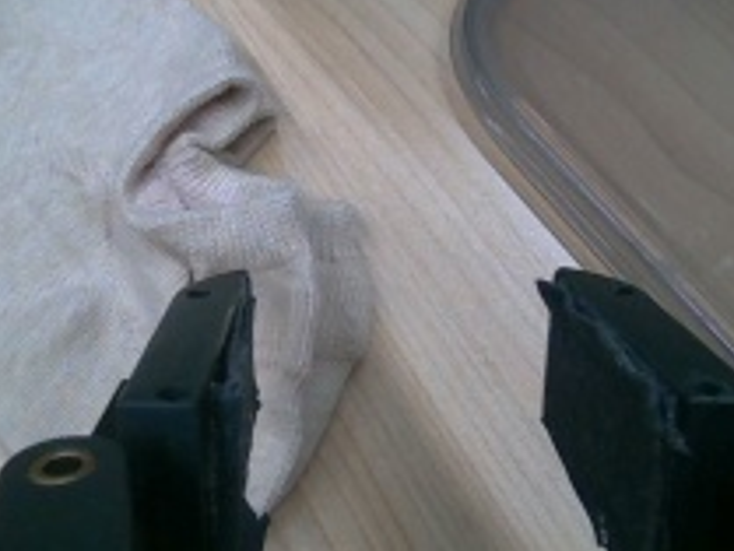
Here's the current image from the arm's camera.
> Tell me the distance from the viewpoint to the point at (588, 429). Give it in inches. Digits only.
3.5
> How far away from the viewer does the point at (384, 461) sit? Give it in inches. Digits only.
5.6
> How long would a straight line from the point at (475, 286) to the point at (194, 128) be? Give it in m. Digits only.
0.068
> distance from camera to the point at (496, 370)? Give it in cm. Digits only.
14.7
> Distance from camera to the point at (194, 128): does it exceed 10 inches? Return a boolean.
false
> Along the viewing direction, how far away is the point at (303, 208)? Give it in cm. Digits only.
15.6
